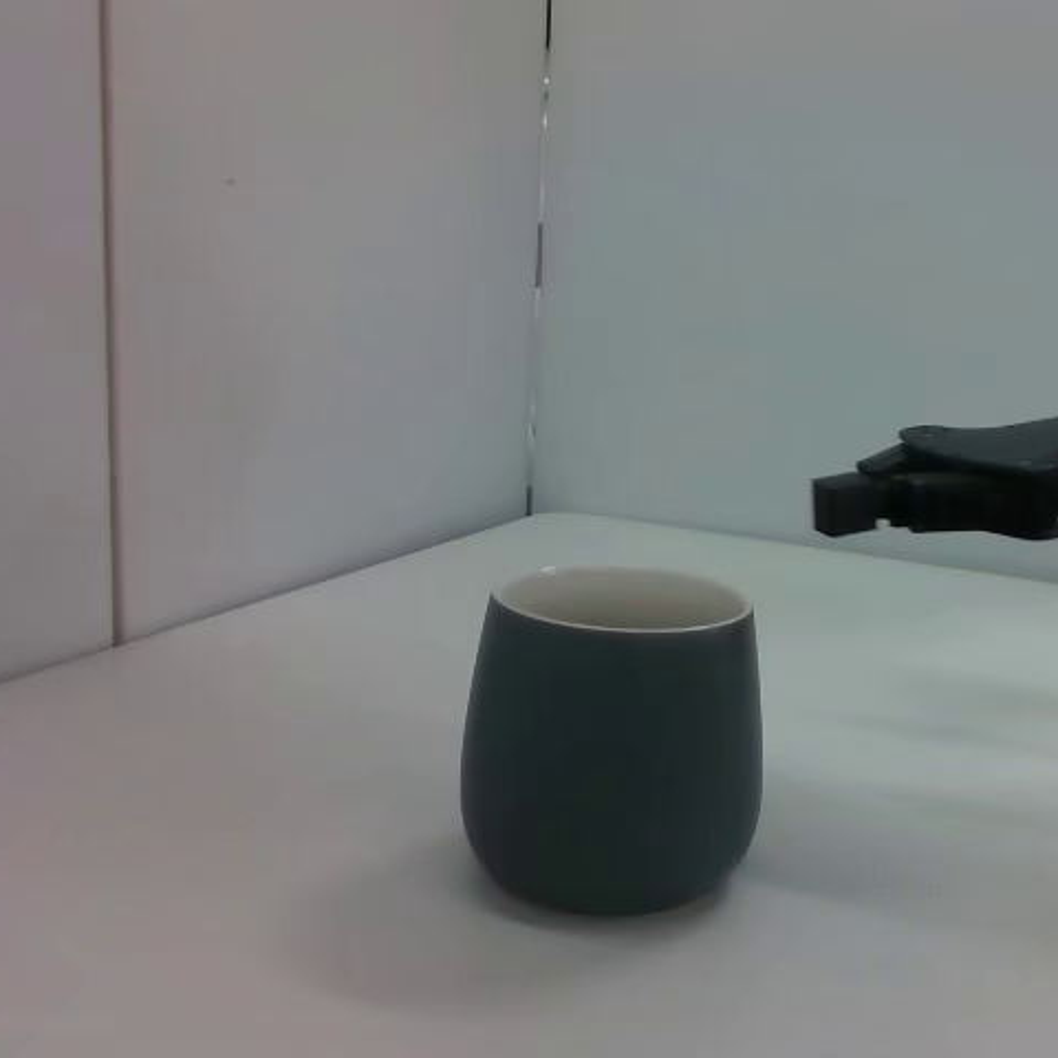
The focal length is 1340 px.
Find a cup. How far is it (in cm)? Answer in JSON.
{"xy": [613, 737], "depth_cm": 37.7}
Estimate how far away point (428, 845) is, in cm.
43.2
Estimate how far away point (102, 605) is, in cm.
60.7
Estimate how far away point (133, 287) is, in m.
0.592
